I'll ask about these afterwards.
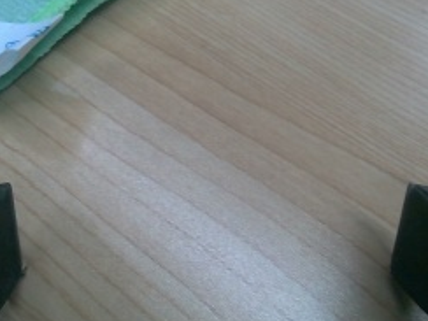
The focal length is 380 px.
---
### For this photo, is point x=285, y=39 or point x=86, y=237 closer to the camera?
Point x=86, y=237

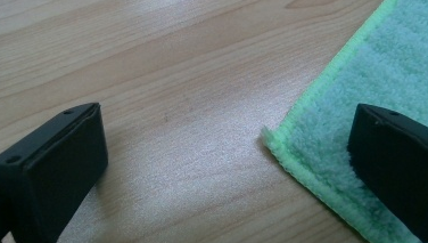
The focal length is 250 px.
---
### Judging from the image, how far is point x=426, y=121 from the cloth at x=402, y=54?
3.1 cm

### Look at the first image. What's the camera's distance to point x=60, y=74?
12.0 cm

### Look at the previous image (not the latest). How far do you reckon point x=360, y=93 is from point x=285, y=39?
3.1 cm

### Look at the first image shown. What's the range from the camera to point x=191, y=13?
13.8 cm

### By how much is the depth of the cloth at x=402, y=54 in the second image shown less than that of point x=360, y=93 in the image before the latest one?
2.3 cm

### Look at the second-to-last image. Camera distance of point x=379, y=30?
14.1 cm

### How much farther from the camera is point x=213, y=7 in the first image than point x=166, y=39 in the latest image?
2.2 cm

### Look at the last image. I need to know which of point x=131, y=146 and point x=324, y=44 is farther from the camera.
Point x=324, y=44

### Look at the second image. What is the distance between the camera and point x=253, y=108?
10.5 cm

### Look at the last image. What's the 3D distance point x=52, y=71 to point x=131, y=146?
5.3 cm

